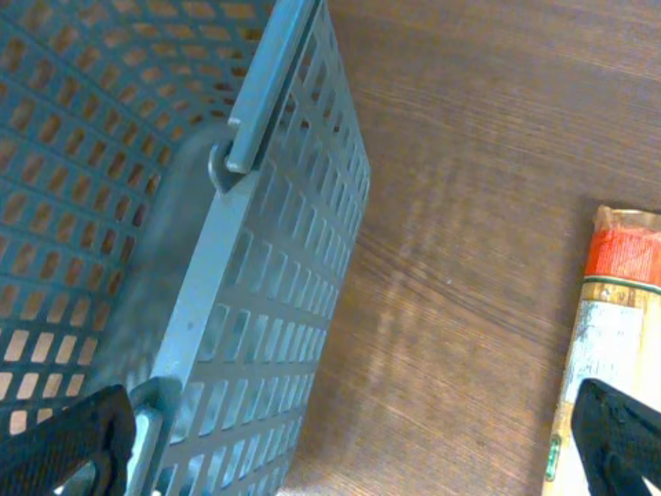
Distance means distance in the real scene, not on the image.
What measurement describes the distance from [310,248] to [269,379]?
84 millimetres

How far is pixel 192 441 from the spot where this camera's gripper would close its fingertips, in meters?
0.118

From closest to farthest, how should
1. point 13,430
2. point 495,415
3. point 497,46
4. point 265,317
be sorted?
point 265,317 → point 495,415 → point 13,430 → point 497,46

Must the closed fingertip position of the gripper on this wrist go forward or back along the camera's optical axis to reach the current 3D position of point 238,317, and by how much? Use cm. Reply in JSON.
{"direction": "forward", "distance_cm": 10.6}

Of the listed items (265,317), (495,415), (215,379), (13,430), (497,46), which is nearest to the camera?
(215,379)

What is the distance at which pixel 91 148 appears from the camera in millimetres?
410

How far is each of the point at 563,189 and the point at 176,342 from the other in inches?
14.56

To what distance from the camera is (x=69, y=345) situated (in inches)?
17.24

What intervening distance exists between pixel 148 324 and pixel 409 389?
27.0 centimetres

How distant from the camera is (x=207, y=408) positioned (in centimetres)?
19.4

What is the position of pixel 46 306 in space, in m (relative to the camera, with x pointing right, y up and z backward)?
(-0.251, -0.052, -0.408)

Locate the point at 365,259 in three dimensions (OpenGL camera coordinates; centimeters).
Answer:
(3.5, -1.2, -44.2)

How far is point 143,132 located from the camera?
0.458 metres

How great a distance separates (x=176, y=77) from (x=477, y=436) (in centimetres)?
42.9

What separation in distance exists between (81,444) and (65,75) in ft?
1.227

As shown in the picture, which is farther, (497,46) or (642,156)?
(497,46)

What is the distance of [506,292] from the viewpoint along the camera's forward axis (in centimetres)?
39.0

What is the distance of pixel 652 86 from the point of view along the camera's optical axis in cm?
39.7

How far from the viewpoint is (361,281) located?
1.435 feet

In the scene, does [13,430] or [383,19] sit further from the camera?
[383,19]

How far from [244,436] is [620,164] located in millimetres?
384

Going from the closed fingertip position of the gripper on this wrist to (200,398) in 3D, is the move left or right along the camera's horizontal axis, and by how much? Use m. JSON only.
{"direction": "left", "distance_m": 0.057}

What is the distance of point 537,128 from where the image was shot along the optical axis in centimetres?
42.2

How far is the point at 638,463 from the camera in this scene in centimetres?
7.1

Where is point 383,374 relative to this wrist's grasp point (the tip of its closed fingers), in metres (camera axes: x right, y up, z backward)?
(0.044, -0.081, -0.312)

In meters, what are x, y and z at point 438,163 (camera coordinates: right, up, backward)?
(0.109, 0.085, -0.445)

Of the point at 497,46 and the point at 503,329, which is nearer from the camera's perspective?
the point at 503,329
